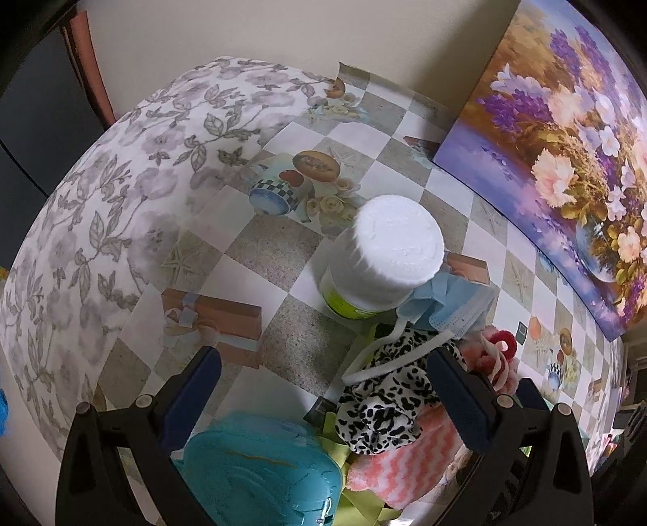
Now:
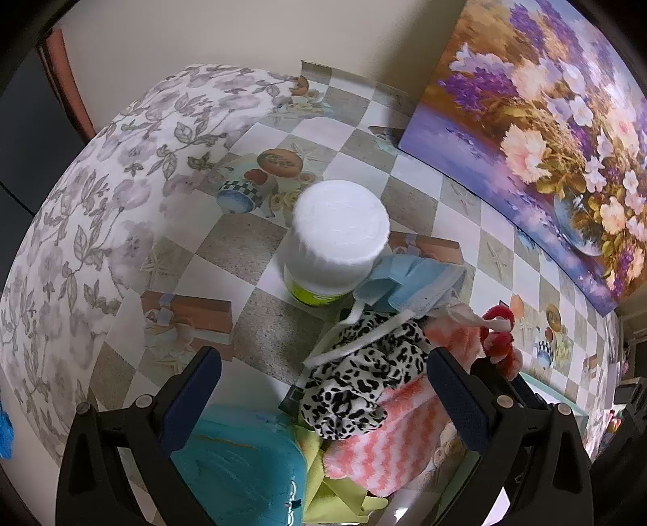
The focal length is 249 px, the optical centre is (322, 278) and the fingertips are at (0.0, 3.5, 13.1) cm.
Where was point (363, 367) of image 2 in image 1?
[405, 385]
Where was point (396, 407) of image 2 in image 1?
[428, 424]
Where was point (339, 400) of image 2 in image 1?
[380, 417]
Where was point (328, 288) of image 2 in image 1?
[372, 303]
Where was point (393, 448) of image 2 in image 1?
[415, 462]
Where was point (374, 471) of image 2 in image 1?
[396, 485]
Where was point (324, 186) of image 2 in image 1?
[383, 200]
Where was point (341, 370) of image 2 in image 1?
[386, 387]
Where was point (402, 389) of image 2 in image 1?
[437, 407]
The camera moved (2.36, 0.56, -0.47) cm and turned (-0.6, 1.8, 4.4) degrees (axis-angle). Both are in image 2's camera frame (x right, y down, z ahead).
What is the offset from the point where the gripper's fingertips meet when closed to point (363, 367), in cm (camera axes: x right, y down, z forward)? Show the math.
In image 1: (405, 385)
Lens distortion: too large to triangulate
Estimated depth ≈ 13.3 cm
Right of the camera ≈ 2.4 cm
Down from the camera ≈ 5.1 cm
Offset = (right, down, depth) − fingertips = (2.4, 5.1, 13.3) − (0.0, 3.5, 13.1) = (2.4, 1.6, 0.2) cm
If I closed now, would that point be between the fingertips? maybe
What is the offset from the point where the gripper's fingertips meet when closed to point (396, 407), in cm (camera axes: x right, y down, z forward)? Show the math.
In image 1: (428, 424)
Lens distortion: too large to triangulate
Estimated depth ≈ 14.0 cm
Right of the camera ≈ 4.8 cm
Down from the camera ≈ 8.4 cm
Offset = (right, down, depth) − fingertips = (4.8, 8.4, 14.0) − (0.0, 3.5, 13.1) = (4.8, 4.9, 0.9) cm
If I closed now, would that point be between the fingertips? no
